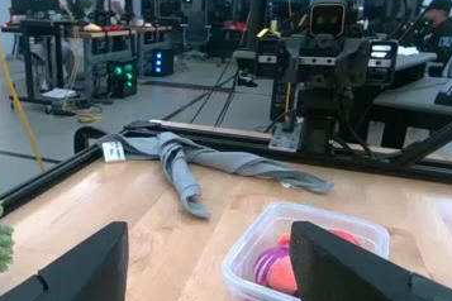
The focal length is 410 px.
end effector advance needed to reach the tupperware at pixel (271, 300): 16.1 cm.
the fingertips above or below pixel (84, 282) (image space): Above.
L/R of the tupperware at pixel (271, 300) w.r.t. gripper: Right.
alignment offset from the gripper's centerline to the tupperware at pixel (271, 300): Right by 6.2 cm and down by 14.1 cm.
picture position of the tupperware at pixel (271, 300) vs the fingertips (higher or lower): Lower.
